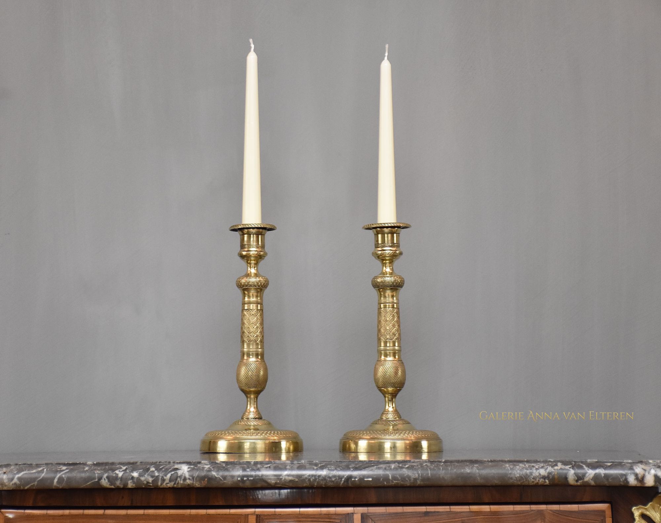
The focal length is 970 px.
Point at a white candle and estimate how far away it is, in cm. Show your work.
Position in the image: (252, 146)
Endpoints: (250, 38), (252, 222)
Apparent size = sqrt((252 - 250)^2 + (222 - 38)^2) = 184 px
Physical size: about 22.5 cm
Depth = focal length * physical size / apparent size = 970 * 22.5 / 184 = 118.6 cm
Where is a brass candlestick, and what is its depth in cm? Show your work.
Position in the image: (389, 360)
Endpoints: (385, 223), (391, 451)
Apparent size = sqrt((391 - 385)^2 + (451 - 223)^2) = 228 px
Physical size: about 27.4 cm
Depth = focal length * physical size / apparent size = 970 * 27.4 / 228 = 116.6 cm
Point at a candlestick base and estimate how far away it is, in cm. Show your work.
Position in the image: (251, 439)
Endpoints: (202, 439), (300, 439)
Apparent size = 300 - 202 = 98 px
Physical size: about 11.3 cm
Depth = focal length * physical size / apparent size = 970 * 11.3 / 98 = 111.8 cm
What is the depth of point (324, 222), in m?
1.390
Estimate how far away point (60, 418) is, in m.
1.345
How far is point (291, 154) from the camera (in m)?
1.402
